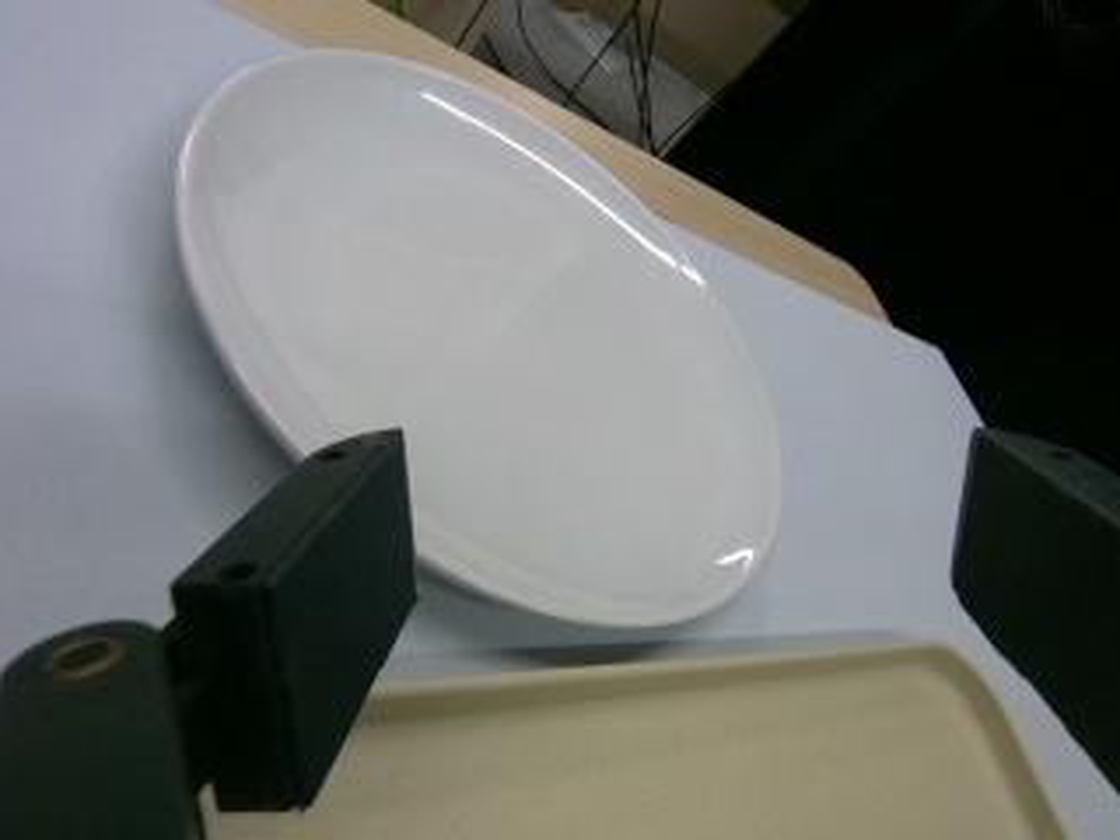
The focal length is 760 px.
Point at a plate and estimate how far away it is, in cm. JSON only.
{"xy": [484, 351], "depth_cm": 23.4}
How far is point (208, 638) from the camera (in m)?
0.065
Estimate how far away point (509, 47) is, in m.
1.473
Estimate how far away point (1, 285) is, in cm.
15.0
